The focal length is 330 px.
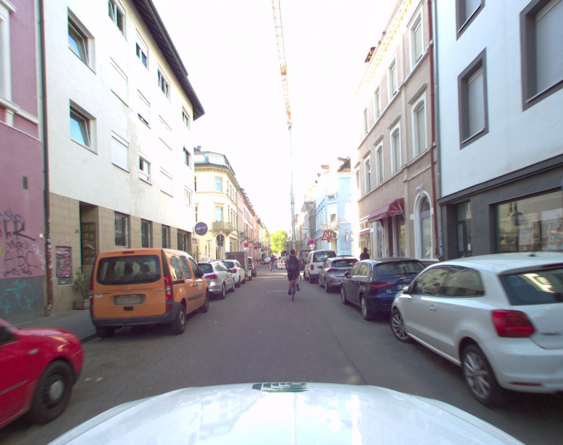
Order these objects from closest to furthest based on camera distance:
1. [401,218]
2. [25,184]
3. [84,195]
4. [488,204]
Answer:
[25,184], [488,204], [84,195], [401,218]

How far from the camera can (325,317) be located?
26.5 ft

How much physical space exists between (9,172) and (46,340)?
6.46 m

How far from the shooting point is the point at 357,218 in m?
24.0

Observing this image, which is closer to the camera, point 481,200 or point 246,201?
point 481,200

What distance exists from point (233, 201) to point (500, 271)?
4515cm

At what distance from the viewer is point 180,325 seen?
6582 millimetres

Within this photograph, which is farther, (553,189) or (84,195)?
(84,195)

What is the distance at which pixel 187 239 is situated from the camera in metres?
23.4

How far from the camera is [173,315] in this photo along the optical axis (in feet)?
20.6

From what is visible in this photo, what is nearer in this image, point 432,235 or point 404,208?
point 432,235

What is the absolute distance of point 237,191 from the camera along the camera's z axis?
51565 millimetres

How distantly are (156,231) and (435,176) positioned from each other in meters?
12.9

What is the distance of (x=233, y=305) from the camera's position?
10.6m

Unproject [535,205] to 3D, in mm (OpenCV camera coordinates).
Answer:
(5867, -362, 7905)

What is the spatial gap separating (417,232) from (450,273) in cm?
1037

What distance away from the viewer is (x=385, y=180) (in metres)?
17.7

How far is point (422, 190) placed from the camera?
44.0 ft

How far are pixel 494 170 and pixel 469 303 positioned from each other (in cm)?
681

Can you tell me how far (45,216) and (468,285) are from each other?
9819 millimetres

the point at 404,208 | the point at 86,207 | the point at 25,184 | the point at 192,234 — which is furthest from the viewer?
the point at 192,234

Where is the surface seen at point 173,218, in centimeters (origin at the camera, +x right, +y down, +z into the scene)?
(-642, -18, 1961)

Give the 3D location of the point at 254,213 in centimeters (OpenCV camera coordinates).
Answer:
(-652, -180, 7866)
